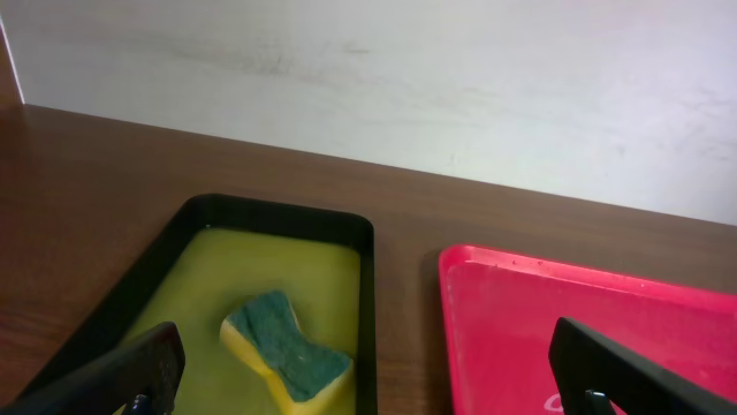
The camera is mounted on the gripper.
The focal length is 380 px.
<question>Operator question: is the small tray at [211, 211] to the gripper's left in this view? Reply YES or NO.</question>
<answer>YES.</answer>
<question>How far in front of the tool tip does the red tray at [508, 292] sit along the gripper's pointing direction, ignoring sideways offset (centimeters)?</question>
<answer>For the fingertips to be even with the red tray at [508, 292], the arm must advance 24.0 cm.</answer>
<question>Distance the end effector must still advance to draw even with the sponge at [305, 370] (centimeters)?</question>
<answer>Ignoring sideways offset, the sponge at [305, 370] is ahead of the fingertips along the tool axis by 10.3 cm.</answer>
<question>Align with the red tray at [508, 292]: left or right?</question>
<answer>The red tray at [508, 292] lies to the gripper's right.</answer>
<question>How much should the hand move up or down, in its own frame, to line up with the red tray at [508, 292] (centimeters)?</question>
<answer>The up/down move of the end effector in its own frame that lines it up with the red tray at [508, 292] is 17.7 cm down.</answer>
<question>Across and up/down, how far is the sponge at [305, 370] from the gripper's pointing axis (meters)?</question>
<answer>The in-plane displacement from the gripper axis to the sponge at [305, 370] amounts to 0.042 m to the left and 0.132 m down.</answer>
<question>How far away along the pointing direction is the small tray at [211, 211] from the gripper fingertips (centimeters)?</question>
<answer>Projected onto the approach axis, the distance from the fingertips to the small tray at [211, 211] comes to 27.3 cm.</answer>
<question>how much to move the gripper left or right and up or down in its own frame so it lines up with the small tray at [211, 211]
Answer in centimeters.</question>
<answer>Aligning the claw with the small tray at [211, 211] in the gripper's frame takes 16.4 cm to the left and 10.0 cm down.</answer>
